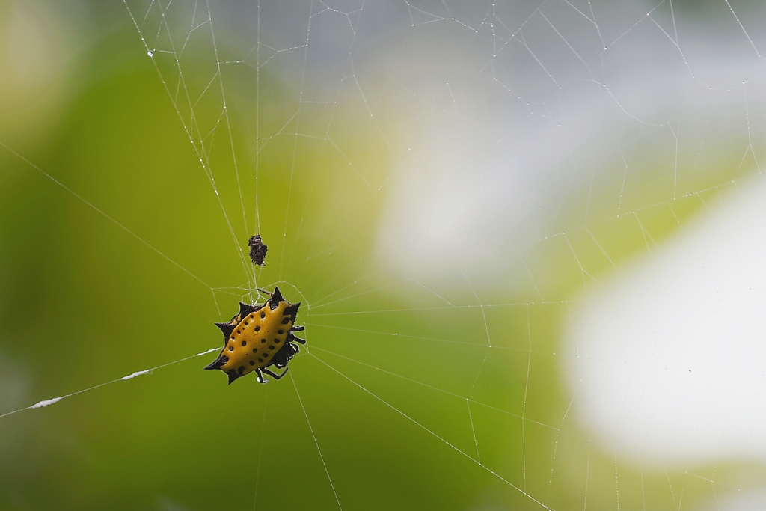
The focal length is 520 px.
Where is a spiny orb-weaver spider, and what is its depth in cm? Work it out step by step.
Position in the image: (259, 339)
Opposite edges: (225, 372), (298, 301)
Size in pixels = √((298 - 225)² + (372 - 301)²) = 102 px
Physical size ≈ 1.1 cm
Distance = focal length · physical size / size in pixels = 520 · 1.1 / 102 = 5.6 cm
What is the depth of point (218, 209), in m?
0.075
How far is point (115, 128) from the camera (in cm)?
7.4
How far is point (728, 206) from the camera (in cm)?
5.7
